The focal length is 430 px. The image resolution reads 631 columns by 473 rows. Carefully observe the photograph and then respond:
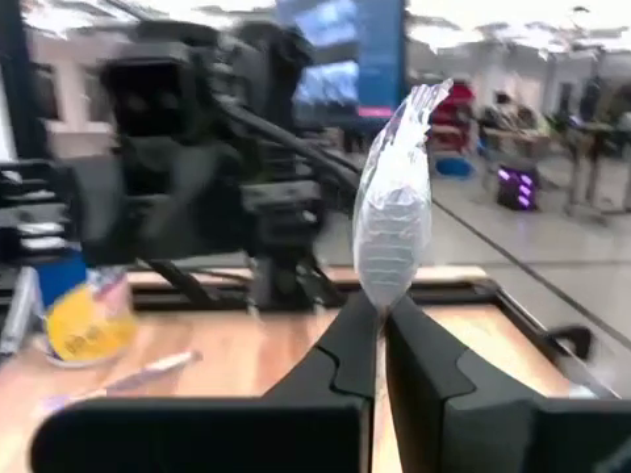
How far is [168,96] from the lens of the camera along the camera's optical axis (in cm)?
24.1

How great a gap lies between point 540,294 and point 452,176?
3403 millimetres

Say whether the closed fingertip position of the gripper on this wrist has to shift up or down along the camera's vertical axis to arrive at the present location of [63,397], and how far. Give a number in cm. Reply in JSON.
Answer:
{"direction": "down", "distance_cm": 16.6}

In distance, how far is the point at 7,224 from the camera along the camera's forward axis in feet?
0.768

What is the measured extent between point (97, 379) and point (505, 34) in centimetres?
591.0

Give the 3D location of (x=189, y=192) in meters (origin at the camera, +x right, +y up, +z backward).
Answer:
(-0.059, 0.021, -0.203)

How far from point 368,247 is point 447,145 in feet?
19.903

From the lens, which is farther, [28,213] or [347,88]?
[347,88]

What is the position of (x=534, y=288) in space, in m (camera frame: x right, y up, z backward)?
(1.527, -0.362, -2.883)

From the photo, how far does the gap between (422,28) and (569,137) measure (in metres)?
2.289

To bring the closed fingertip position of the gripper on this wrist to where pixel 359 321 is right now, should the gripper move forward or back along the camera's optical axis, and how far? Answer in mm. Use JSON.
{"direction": "back", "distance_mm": 22}

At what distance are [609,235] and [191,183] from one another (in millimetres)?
4771

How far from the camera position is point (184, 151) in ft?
0.770

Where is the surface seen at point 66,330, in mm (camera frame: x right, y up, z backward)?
(-302, -114, -530)

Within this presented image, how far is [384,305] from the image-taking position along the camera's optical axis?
0.308ft

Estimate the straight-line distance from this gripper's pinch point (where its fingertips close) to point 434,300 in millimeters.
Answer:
651

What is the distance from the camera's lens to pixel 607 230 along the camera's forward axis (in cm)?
415.7

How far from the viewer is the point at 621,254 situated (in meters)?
3.528

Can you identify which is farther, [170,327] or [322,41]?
[322,41]

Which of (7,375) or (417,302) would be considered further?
(417,302)

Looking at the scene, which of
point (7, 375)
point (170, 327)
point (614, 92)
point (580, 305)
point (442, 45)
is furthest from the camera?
point (442, 45)

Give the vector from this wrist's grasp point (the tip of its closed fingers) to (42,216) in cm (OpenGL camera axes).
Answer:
(-16.4, 3.0, -12.8)

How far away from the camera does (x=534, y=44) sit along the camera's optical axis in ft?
16.395

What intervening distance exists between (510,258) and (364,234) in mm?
3698

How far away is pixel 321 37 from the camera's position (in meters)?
1.150

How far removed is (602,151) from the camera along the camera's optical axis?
463.1cm

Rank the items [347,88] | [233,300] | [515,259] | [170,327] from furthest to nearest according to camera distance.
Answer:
[515,259]
[347,88]
[233,300]
[170,327]
